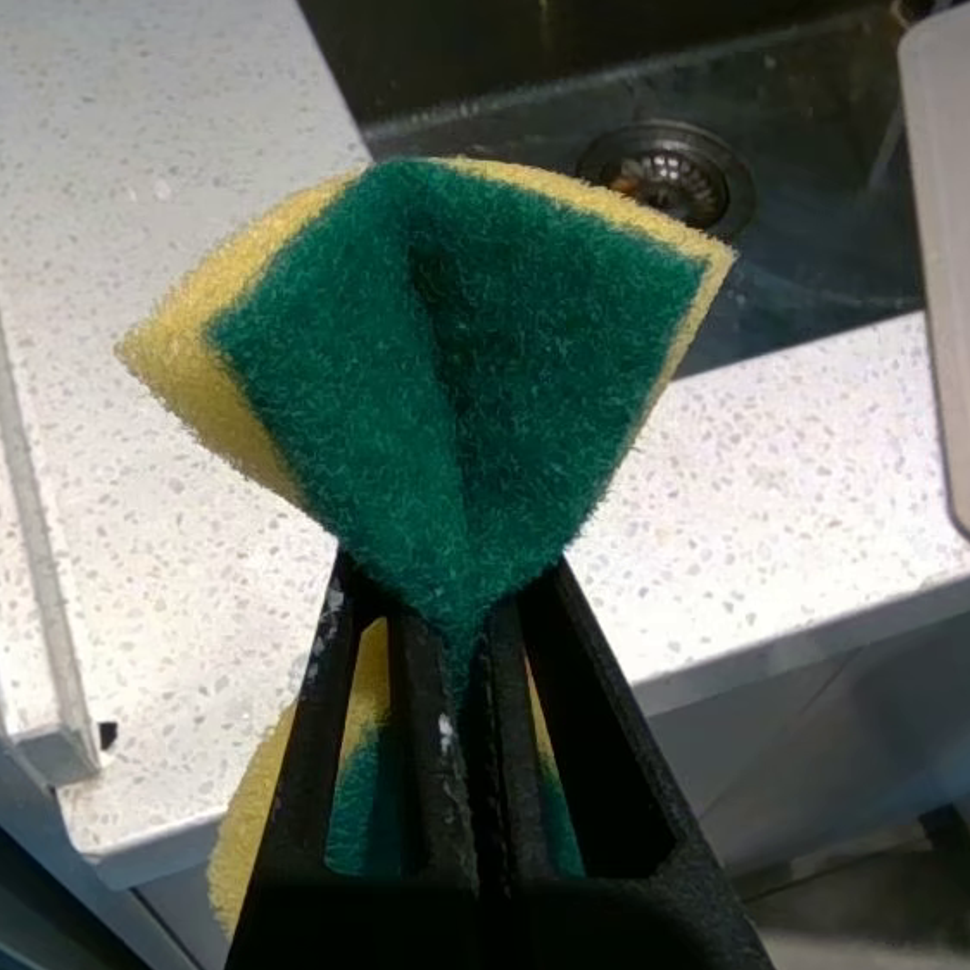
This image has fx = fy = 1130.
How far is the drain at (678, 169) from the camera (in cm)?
76.9
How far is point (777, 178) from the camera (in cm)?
74.9
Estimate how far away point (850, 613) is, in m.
0.348
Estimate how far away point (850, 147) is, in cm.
76.1
